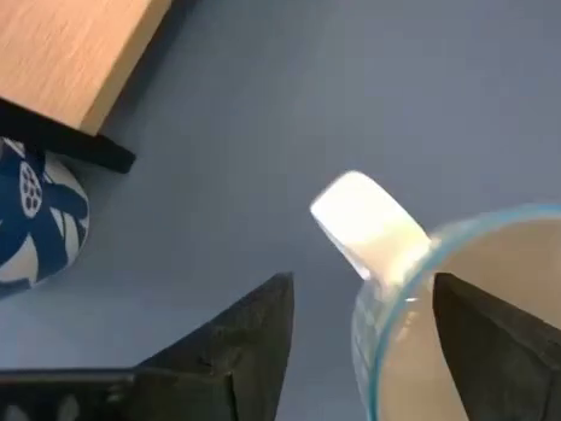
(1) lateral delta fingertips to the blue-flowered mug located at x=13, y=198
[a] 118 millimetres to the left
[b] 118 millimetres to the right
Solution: a
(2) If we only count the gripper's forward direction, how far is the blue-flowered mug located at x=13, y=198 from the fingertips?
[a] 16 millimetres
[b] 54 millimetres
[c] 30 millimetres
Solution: c
